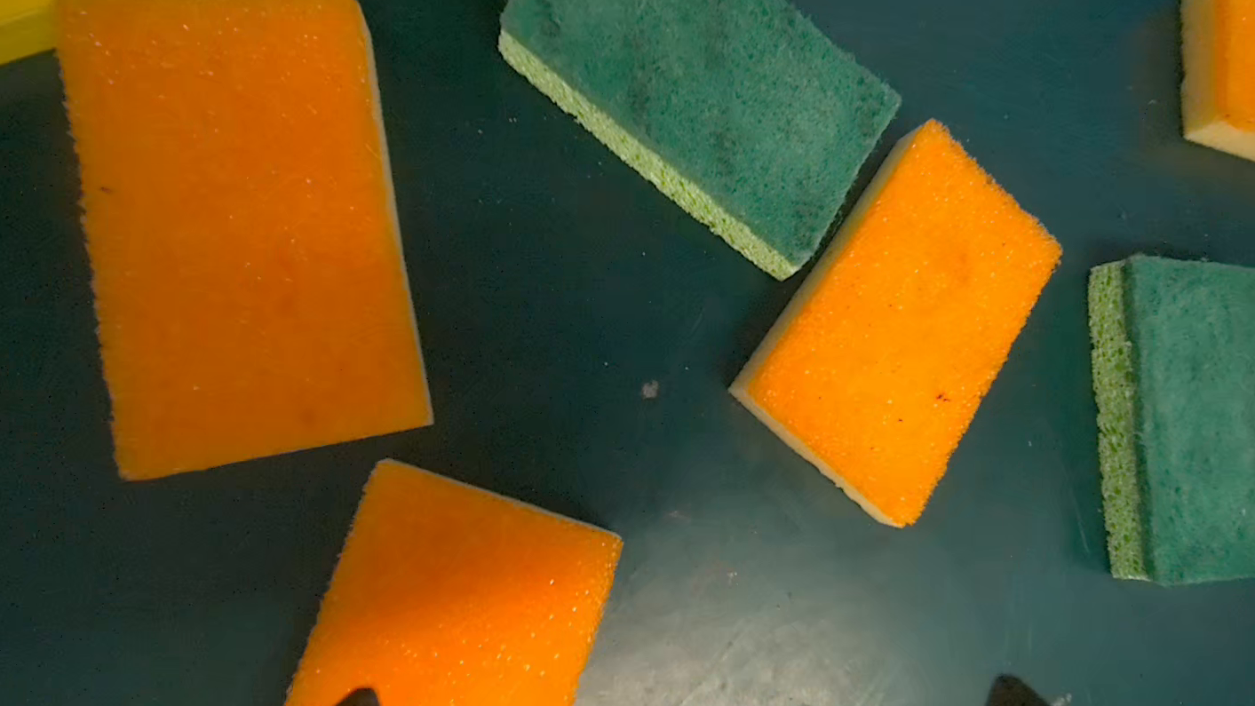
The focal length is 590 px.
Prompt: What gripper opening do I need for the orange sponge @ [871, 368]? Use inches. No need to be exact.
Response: about 3 in

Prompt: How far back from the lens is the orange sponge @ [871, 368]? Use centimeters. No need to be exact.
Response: about 19 cm

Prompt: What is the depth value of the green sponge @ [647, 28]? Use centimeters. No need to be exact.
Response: about 18 cm

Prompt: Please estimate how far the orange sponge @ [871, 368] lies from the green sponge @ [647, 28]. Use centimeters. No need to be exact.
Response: about 12 cm

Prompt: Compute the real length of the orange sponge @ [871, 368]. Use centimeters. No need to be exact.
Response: about 12 cm

